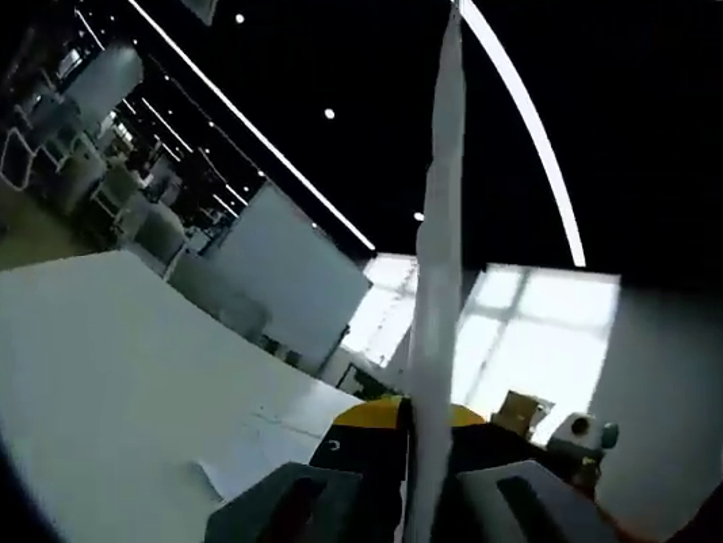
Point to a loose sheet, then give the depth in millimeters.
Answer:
[259,461], 298 millimeters

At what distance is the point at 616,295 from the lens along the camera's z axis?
190.5 centimetres

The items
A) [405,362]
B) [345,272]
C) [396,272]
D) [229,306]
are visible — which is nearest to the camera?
[229,306]

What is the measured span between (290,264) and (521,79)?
1.630 meters

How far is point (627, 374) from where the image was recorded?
1.455 meters

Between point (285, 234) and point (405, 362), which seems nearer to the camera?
point (285, 234)

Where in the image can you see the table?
[107,386]

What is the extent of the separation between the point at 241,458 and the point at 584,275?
10.437 ft

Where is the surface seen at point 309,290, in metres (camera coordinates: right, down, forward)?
(-0.276, 0.099, 1.490)

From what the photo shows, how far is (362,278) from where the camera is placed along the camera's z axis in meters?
1.708

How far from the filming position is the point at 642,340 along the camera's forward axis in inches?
58.51

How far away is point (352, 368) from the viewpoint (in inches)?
140.31

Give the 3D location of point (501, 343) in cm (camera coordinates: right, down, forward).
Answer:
(140.9, 74.9, 259.9)

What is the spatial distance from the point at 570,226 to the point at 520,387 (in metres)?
1.510

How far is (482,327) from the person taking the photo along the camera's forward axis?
288.2 centimetres

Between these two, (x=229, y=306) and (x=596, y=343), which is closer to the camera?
(x=229, y=306)

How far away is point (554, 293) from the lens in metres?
2.477

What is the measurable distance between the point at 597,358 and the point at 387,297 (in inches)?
121.15

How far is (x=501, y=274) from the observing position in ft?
10.209
